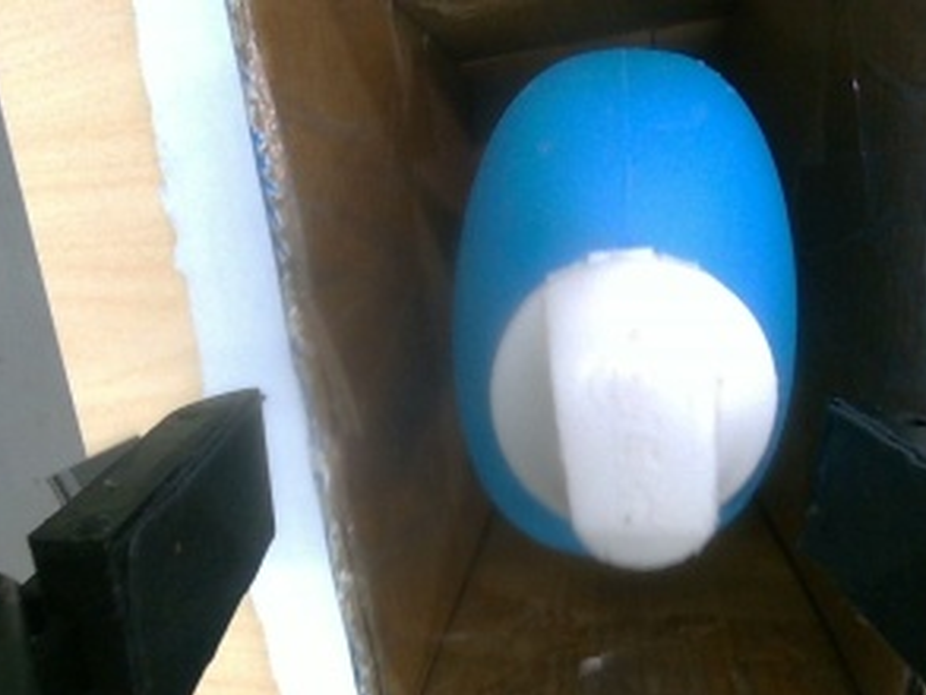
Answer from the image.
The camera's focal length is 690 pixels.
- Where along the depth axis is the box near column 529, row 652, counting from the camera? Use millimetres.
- The camera is 155 millimetres from the box near column 529, row 652.
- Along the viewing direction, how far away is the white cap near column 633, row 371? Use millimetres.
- Its depth is about 70 millimetres.
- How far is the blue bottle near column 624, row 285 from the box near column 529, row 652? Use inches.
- Around 4.3 inches.
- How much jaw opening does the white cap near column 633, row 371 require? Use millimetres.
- Something like 32 millimetres.
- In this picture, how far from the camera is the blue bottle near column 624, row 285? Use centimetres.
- 7.4 centimetres or so.
